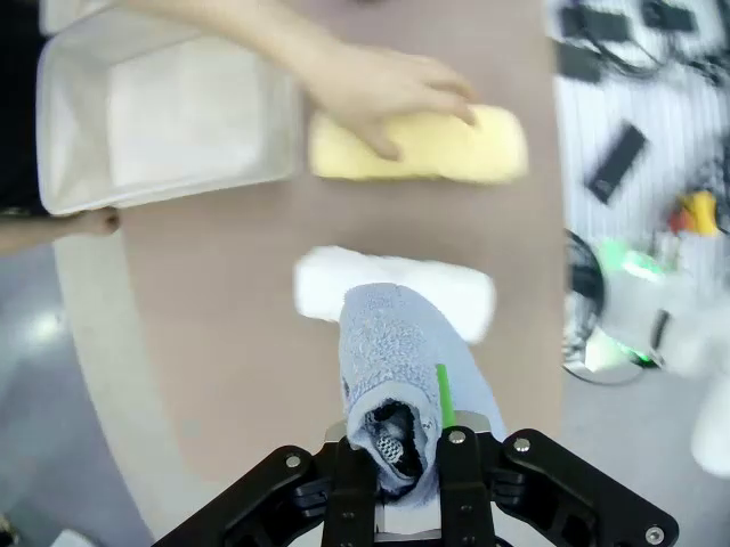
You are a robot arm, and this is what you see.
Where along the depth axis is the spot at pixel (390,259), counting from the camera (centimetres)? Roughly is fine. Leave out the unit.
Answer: 46
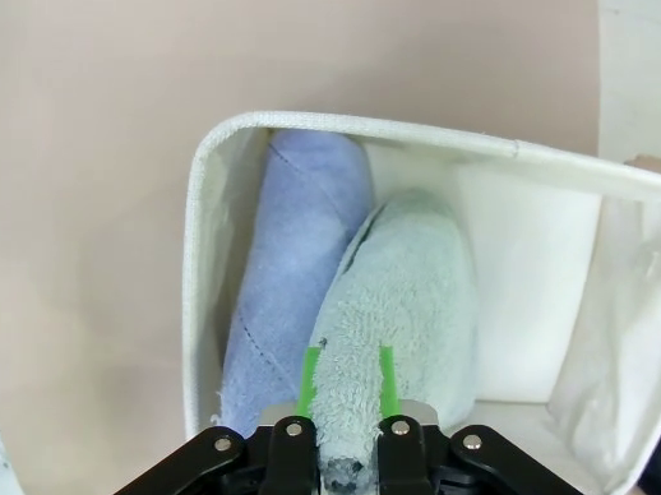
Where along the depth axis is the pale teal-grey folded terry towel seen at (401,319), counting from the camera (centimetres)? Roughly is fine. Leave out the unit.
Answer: 16
